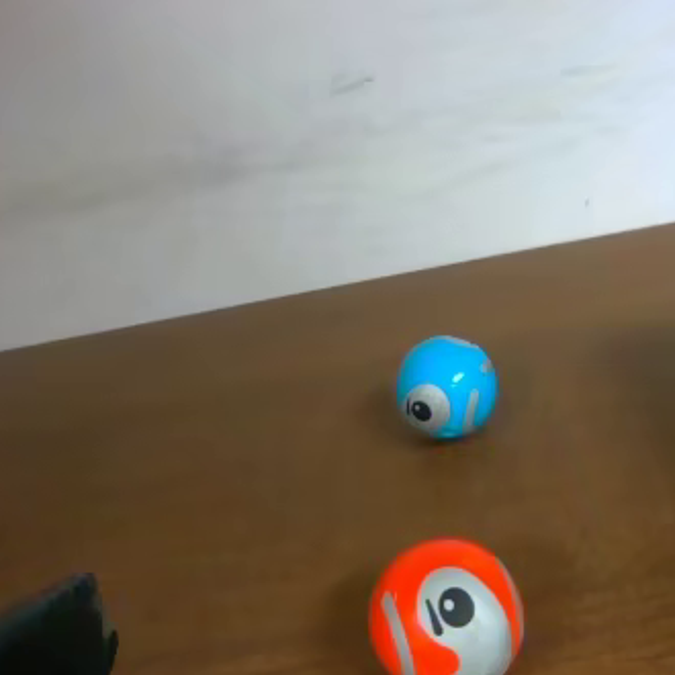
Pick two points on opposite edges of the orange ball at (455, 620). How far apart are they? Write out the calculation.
Physical span ≈ 5.4 cm
Opposite edges: (371, 620), (520, 620)
Span in the image = 520 − 371 = 149 px
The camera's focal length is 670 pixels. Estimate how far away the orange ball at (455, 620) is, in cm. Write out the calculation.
Distance from the camera = focal length × physical span ÷ span in the image = 670 × 5.4 ÷ 149 = 24.3 cm
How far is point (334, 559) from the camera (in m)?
0.332
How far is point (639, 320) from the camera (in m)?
0.473
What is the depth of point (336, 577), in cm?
32.3
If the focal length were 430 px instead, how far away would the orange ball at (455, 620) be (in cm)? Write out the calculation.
Distance from the camera = focal length × physical span ÷ span in the image = 430 × 5.4 ÷ 149 = 15.6 cm
